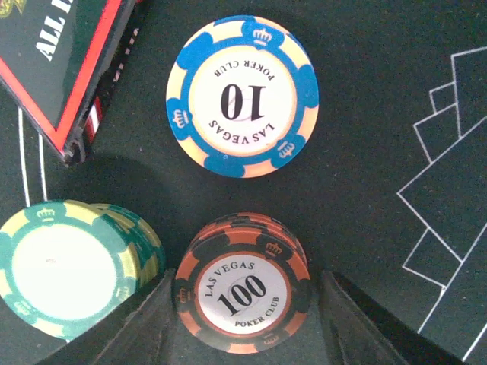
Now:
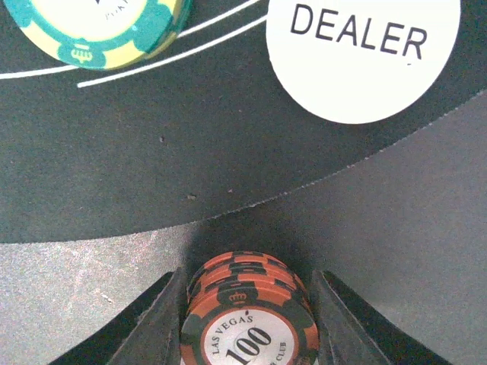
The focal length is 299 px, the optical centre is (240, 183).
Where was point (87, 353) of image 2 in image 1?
on the gripper
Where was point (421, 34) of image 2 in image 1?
out of view
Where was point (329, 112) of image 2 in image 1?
out of view
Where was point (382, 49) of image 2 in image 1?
out of view
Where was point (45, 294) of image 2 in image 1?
out of view
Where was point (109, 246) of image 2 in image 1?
out of view
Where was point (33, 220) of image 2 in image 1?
out of view
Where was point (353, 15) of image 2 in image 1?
out of view
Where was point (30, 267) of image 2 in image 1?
out of view
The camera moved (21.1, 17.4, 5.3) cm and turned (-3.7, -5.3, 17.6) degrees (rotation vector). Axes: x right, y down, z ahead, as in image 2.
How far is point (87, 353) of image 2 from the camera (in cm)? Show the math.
Same point in image 1: it moves with the camera, so can't triangulate
Estimated depth ≈ 5.1 cm
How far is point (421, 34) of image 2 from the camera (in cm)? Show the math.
Same point in image 1: out of view, so can't triangulate
Estimated depth ≈ 7.3 cm
